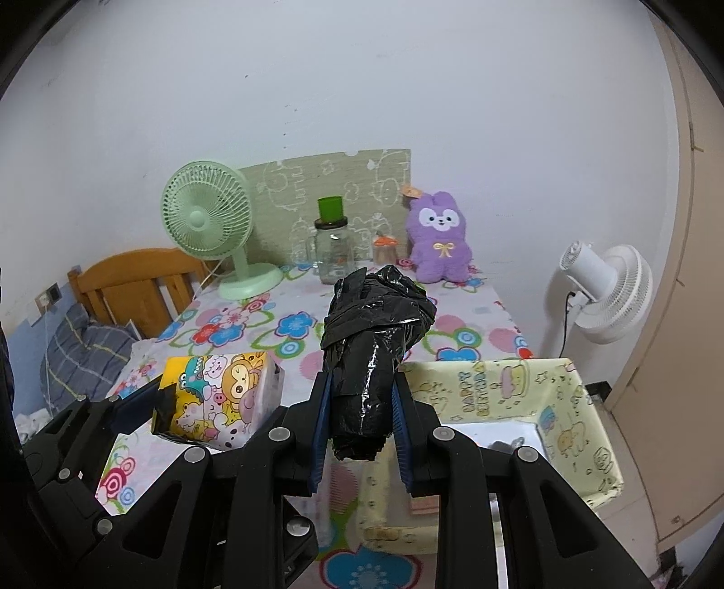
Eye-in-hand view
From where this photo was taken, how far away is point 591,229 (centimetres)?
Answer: Along the camera's viewing axis, point 591,229 is 60 cm out.
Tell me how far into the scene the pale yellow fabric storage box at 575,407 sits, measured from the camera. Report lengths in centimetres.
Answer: The distance between the lens and the pale yellow fabric storage box at 575,407 is 19 cm.
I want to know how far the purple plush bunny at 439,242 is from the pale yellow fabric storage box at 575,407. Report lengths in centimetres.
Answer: As the crow flies, the purple plush bunny at 439,242 to the pale yellow fabric storage box at 575,407 is 44 cm.
